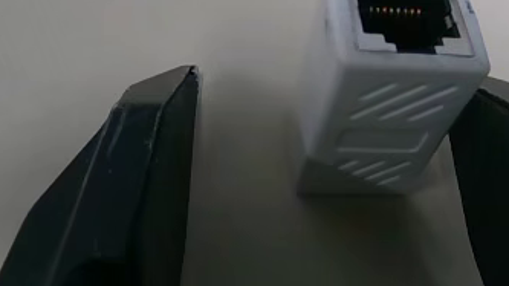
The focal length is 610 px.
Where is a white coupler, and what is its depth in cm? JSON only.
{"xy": [392, 83], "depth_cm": 8.2}
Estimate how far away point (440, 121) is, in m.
0.088
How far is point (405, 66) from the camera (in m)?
0.081
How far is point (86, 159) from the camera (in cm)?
7.0
